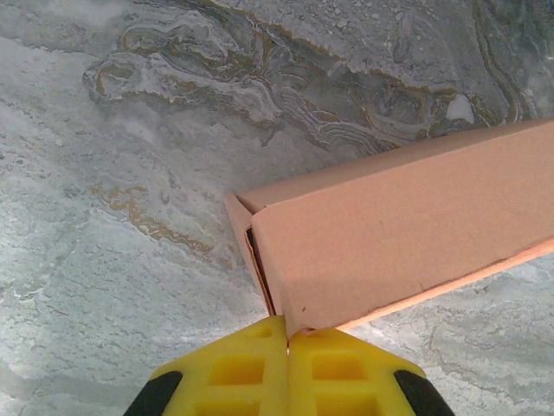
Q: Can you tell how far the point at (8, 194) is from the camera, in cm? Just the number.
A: 17.2
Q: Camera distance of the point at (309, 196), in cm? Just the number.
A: 9.7
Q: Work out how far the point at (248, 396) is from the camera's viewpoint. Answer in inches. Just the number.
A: 2.3
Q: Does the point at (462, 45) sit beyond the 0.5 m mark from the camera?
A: No.
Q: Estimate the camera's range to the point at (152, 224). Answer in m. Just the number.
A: 0.188
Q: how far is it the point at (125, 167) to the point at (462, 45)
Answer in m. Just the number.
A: 0.222
